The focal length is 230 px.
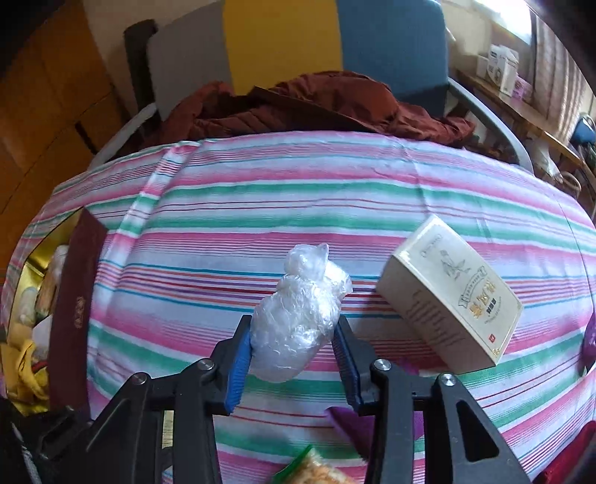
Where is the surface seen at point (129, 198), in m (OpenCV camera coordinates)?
(-0.240, -0.091, 0.265)

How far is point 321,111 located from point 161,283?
0.329 m

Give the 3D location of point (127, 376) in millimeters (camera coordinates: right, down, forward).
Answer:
(-144, 101, 141)

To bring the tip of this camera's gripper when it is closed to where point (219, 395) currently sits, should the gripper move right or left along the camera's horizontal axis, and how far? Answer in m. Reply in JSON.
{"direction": "left", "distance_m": 0.025}

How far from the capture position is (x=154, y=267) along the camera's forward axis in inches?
7.66

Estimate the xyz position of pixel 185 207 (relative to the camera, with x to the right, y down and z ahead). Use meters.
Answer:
(-0.119, -0.058, 0.230)

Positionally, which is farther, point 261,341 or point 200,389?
point 261,341

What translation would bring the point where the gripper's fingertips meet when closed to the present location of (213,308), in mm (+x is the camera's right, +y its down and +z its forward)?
(-63, 1, 40)

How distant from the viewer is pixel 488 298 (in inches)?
3.89

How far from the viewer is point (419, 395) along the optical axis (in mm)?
63

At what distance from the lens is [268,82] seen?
0.601 m

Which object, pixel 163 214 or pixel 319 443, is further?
pixel 163 214

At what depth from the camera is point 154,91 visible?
2.055 ft

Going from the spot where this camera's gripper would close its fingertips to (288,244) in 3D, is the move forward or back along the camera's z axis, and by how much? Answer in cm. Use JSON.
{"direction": "forward", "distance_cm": 6.2}

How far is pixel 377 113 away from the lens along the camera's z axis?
316 mm

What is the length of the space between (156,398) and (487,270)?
0.603 feet

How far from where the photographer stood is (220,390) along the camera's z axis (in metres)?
0.066

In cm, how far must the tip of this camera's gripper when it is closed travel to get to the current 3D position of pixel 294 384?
4.6

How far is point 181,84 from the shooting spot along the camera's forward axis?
610mm

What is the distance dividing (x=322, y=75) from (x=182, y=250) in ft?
1.331

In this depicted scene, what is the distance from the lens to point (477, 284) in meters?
0.104

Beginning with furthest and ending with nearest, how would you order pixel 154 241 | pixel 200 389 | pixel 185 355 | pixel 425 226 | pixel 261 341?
pixel 154 241 → pixel 185 355 → pixel 425 226 → pixel 261 341 → pixel 200 389

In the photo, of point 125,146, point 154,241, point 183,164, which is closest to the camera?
point 154,241

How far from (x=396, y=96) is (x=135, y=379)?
865mm

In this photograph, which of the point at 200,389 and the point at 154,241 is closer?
the point at 200,389

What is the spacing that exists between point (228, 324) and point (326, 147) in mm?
225

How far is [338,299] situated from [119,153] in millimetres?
914
